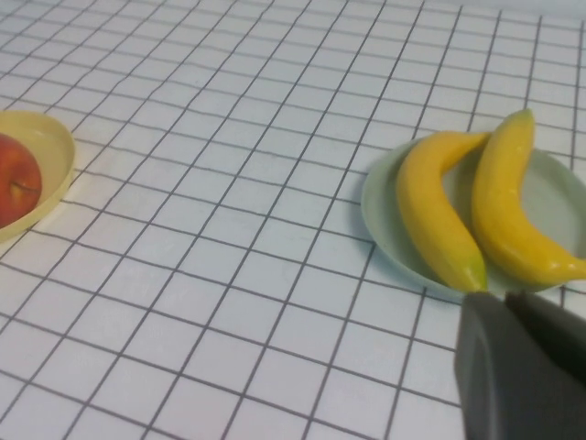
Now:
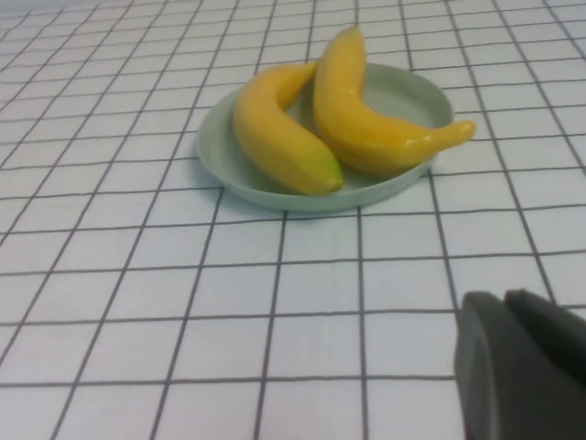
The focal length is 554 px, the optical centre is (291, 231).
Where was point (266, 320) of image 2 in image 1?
[394, 390]
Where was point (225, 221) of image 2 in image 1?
[373, 280]
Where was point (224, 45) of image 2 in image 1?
[397, 73]
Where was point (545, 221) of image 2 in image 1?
out of view
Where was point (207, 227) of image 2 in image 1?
[356, 281]
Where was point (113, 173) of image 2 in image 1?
[284, 199]
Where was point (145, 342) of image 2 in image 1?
[296, 377]
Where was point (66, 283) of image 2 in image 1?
[240, 301]
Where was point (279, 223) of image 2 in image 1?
[418, 297]
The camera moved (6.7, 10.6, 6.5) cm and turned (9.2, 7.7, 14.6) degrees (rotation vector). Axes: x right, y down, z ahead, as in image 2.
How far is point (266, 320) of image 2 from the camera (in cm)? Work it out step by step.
Same point in image 1: (394, 390)
Lens distortion: small
With the camera's turn undone = (394, 390) rotated by (-9.2, -7.7, -14.6) degrees = (372, 463)
Shift in y = 463 − 320 = 143 px
Pixels from centre = 463 − 231 = 232 px
Depth = (focal length × move down − pixels from centre × move ahead) / shift = (554 × 10.6 − 232 × 6.5) / 143 = (5872.4 − 1508) / 143 = 4364.4 / 143 = 30.5 cm
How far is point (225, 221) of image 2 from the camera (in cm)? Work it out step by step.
Same point in image 1: (373, 280)
Lens distortion: small
With the camera's turn undone = (373, 280) rotated by (-9.2, -7.7, -14.6) degrees = (321, 356)
Shift in y = 356 − 221 = 135 px
Pixels from centre = 356 − 231 = 125 px
Depth = (focal length × move down − pixels from centre × move ahead) / shift = (554 × 10.6 − 125 × 6.5) / 135 = (5872.4 − 812.5) / 135 = 5059.9 / 135 = 37.5 cm
